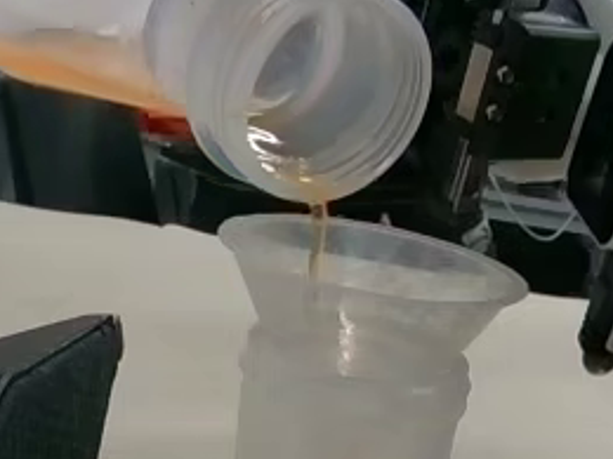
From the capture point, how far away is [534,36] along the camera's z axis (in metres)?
0.198

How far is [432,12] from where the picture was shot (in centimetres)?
20.4

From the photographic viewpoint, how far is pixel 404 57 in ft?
0.620

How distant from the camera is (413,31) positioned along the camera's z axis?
0.615 ft

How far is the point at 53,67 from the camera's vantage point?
0.230 metres

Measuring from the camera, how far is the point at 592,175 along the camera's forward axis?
0.203 meters

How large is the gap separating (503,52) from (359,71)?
3.3 cm

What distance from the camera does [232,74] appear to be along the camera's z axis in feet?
0.601

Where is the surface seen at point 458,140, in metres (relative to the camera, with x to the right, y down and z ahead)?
(0.034, -0.020, 0.209)

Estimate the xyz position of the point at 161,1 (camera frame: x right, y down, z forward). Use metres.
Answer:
(-0.031, -0.048, 0.204)

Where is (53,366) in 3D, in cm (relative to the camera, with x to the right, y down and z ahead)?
(-2.2, 1.2, 8.2)

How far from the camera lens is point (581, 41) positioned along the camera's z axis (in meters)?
0.202

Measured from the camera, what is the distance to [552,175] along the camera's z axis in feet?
0.712
